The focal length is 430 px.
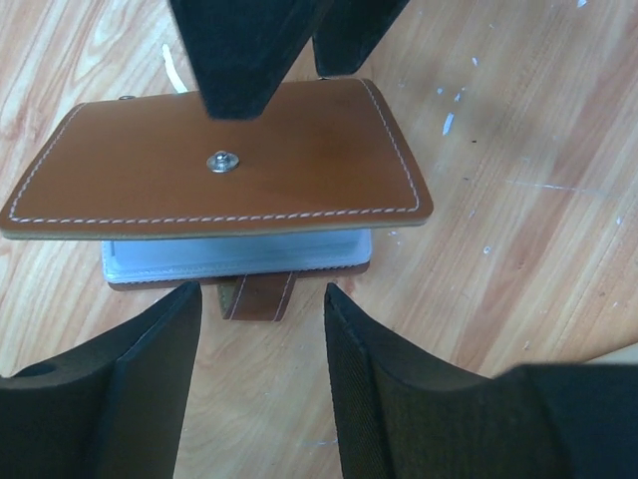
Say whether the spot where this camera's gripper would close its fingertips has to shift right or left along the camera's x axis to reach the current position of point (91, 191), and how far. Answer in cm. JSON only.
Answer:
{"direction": "left", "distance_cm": 3.6}

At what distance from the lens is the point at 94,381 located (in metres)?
0.064

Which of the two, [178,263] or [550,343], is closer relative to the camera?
[178,263]

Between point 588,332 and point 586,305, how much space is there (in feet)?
0.039

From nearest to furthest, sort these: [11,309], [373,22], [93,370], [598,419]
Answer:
[598,419] < [93,370] < [373,22] < [11,309]

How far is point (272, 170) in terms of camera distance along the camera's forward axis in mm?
113

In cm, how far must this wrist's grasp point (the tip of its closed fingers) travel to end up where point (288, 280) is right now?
1.8

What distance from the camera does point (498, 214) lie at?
0.606 feet

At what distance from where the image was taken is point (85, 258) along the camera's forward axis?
0.165 metres

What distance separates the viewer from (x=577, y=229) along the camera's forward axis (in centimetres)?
19.0

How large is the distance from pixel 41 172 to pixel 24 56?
8.2 cm

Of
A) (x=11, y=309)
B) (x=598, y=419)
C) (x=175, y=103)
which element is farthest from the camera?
(x=11, y=309)

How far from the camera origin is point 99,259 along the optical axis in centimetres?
16.4

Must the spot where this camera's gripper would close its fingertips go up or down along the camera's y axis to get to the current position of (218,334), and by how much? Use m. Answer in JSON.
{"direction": "down", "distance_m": 0.021}

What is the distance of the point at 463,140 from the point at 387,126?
6.2cm

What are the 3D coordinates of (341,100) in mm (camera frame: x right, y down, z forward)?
(7, -46, 142)

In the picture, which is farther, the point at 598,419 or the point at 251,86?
the point at 251,86

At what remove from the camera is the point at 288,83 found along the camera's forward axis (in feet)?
0.498

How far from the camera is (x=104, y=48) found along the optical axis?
15.8cm

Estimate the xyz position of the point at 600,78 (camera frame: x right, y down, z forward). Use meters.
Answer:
(0.113, -0.065, 0.184)

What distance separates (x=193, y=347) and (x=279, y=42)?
9.7 cm

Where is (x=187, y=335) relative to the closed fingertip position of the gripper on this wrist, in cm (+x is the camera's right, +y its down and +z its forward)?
(-1.8, 1.0, -2.3)

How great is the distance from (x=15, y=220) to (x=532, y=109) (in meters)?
0.187

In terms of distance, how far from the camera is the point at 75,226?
9.3cm

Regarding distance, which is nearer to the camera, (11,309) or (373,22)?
(373,22)

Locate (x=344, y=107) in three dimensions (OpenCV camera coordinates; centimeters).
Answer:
(0.8, -4.2, 13.9)

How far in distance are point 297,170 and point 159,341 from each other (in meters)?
0.055
